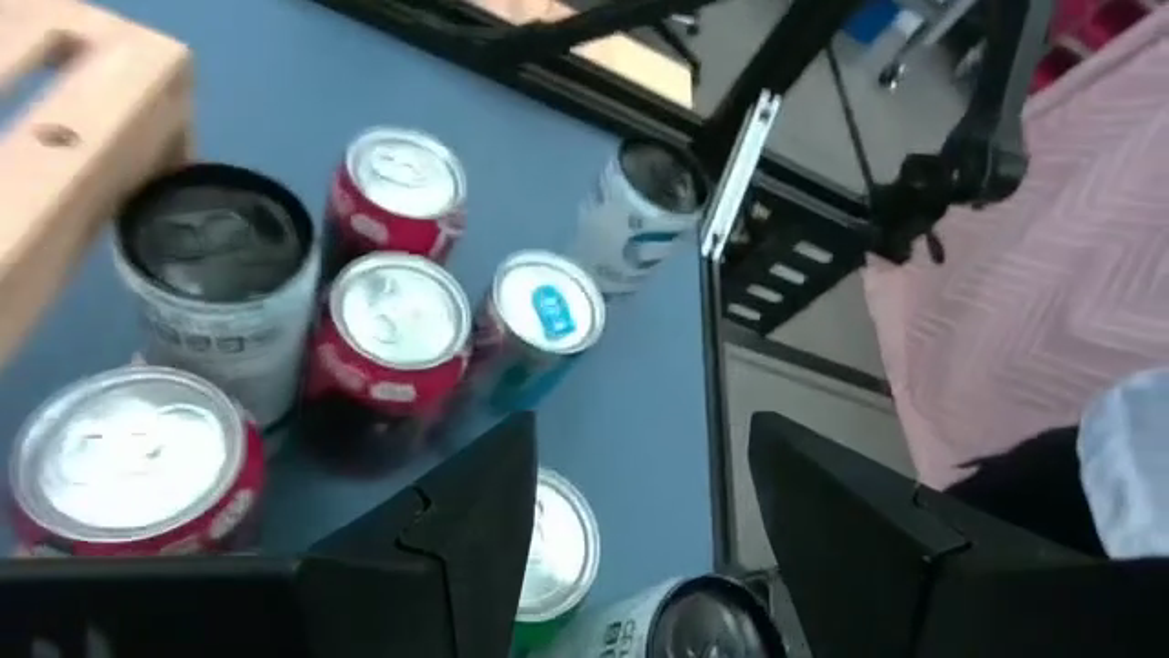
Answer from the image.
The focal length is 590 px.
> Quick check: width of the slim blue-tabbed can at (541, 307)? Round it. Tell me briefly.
The slim blue-tabbed can at (541, 307): about 0.05 m.
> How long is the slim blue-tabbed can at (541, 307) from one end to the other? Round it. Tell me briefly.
Around 0.08 m long.
